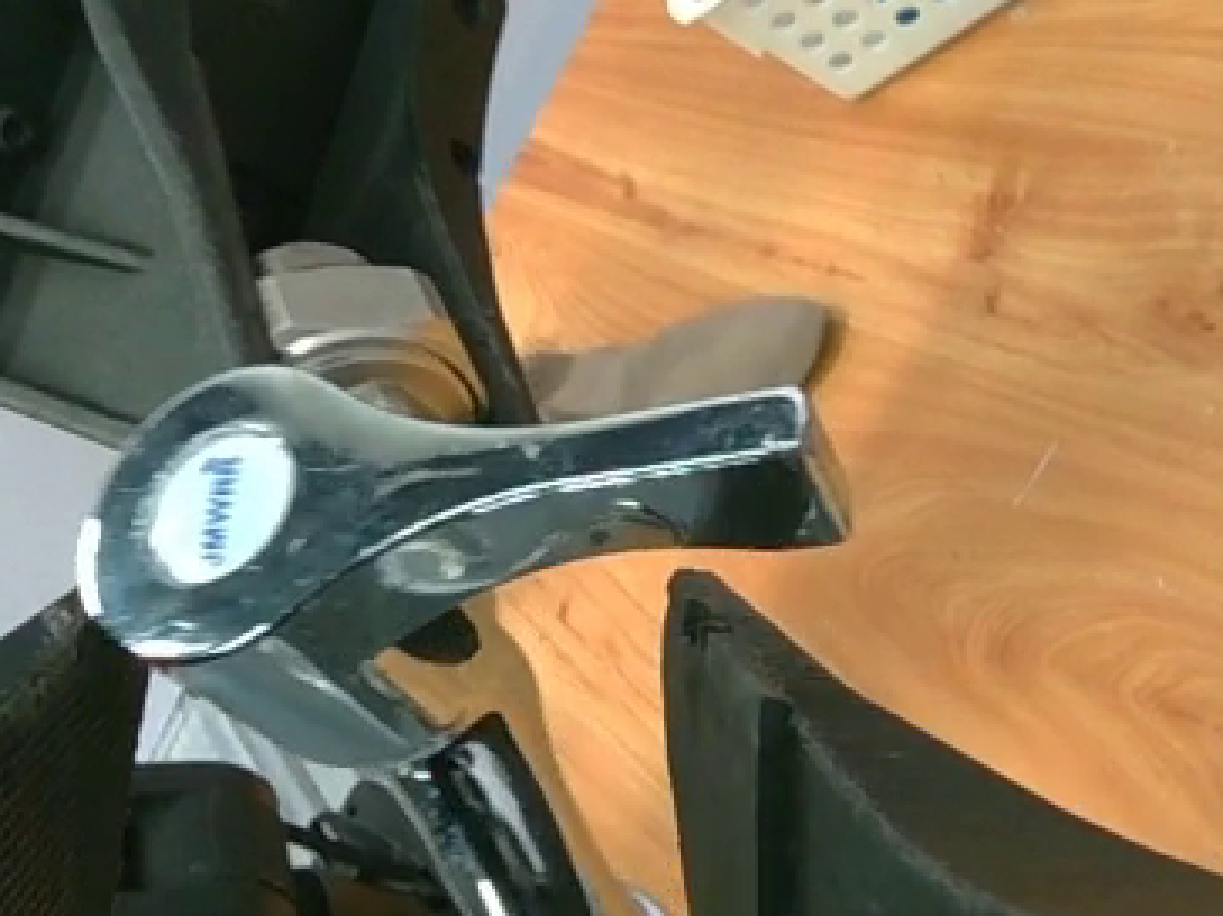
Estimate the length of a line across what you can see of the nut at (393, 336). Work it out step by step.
True span ≈ 2.7 cm
Opposite edges: (265, 298), (469, 360)
Span in pixels = √((469 - 265)² + (360 - 298)²) = 213 px
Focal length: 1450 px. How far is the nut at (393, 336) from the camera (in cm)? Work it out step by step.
Depth = focal length · true span / span in pixels = 1450 · 2.7 / 213 = 18.4 cm
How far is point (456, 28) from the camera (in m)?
0.25
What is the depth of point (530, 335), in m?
0.68
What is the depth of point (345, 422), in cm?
12.4
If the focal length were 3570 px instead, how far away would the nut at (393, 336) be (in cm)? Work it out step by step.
Depth = focal length · true span / span in pixels = 3570 · 2.7 / 213 = 45.3 cm
